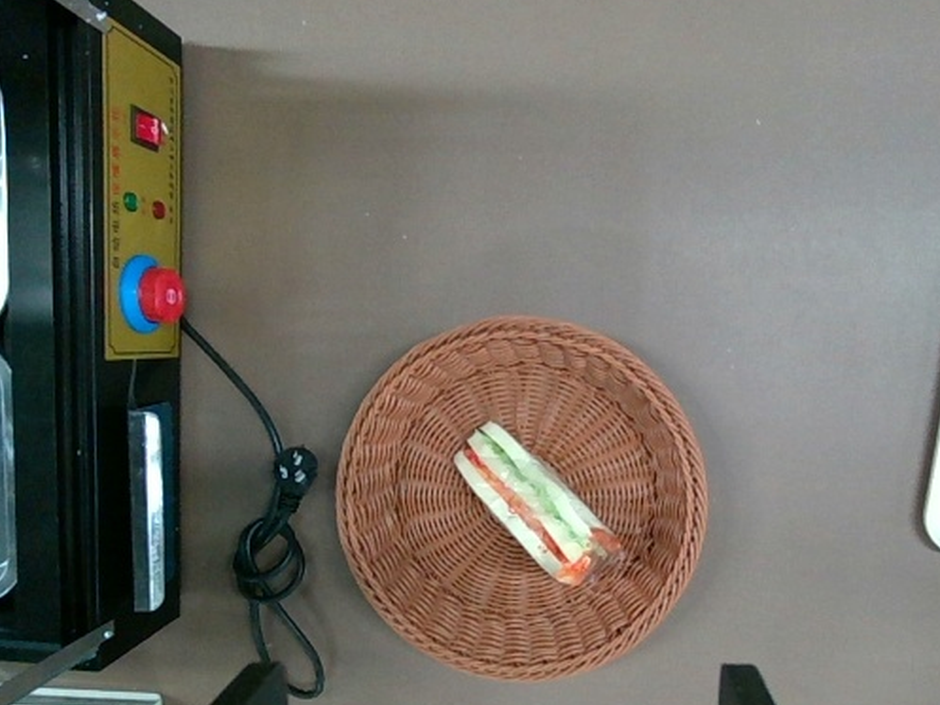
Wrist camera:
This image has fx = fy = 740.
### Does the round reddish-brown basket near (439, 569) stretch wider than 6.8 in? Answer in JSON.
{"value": true}

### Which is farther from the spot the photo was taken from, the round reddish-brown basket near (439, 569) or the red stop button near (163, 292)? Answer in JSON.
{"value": "round reddish-brown basket"}

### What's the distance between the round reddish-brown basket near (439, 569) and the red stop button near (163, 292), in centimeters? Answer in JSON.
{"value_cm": 31}

